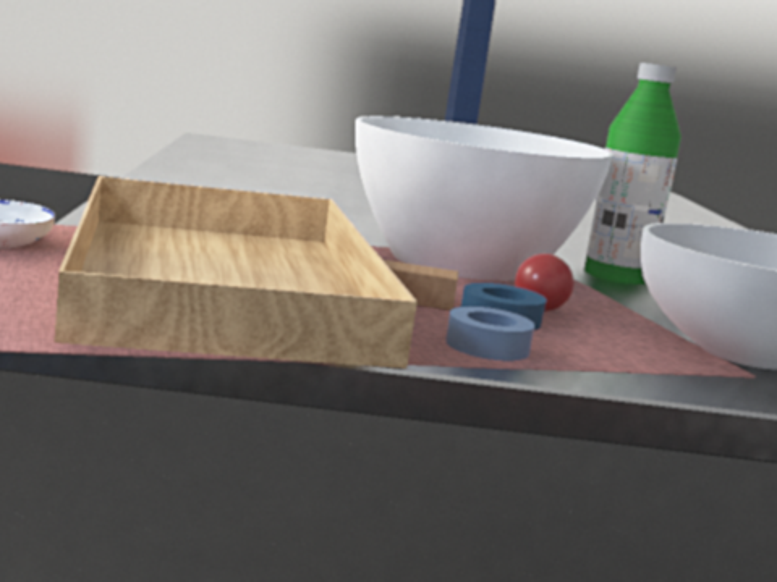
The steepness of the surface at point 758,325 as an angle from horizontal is 58°.
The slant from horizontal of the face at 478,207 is 69°.
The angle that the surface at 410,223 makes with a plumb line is 28°.
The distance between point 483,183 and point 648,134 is 7 in.
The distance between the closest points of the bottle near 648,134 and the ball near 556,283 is 6 in.
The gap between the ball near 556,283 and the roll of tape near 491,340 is 3 in.
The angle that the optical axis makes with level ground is 14°.
